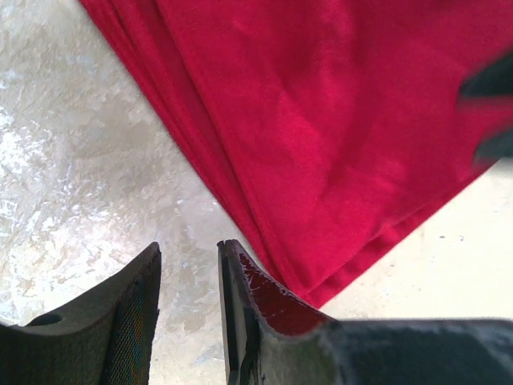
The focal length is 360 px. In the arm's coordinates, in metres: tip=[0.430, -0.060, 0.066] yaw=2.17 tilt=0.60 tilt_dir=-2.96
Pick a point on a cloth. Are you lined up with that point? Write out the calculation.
Cloth: at (299, 75)
Going straight down, the gripper lands at: (174, 206)
Gap right in the image ~ 0.069 m
Gap up in the image ~ 0.068 m
Image right, in the arm's axes = (cos(yaw), sin(yaw)) = (cos(2.17), sin(2.17)) = (-0.564, 0.826)
Image up, in the arm's axes = (-sin(yaw), cos(yaw)) = (-0.826, -0.564)
Move = gap right * image right + gap up * image up = 0.069 * (-0.564, 0.826) + 0.068 * (-0.826, -0.564) = (-0.095, 0.019) m
Target = tip + move = (0.430, -0.060) + (-0.095, 0.019) = (0.335, -0.041) m
Length of the move = sqrt((-0.095)**2 + 0.019**2) = 0.097 m
Lined up (within 0.02 m)? 0.097 >= 0.02, so no
